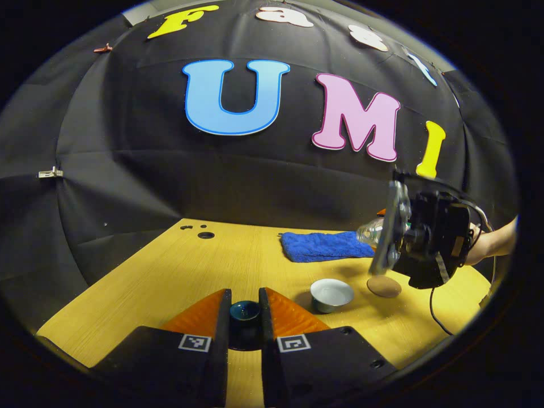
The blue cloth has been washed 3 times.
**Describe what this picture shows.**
A fisheye view from a gripper shows a small dark cup between its fingers, a white bowl and a blue cloth on a table, a hand-held device on the right, and colourful letters on a black curtain behind.

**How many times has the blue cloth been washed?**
The blue cloth has been washed 3 times.

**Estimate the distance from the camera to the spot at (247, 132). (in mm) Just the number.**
171

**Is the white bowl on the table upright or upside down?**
Upright

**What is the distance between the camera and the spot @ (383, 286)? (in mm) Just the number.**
116

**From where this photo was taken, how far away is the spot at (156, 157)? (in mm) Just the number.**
171

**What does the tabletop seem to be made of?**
Wood

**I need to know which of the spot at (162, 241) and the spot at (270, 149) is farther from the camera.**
spot at (270, 149)

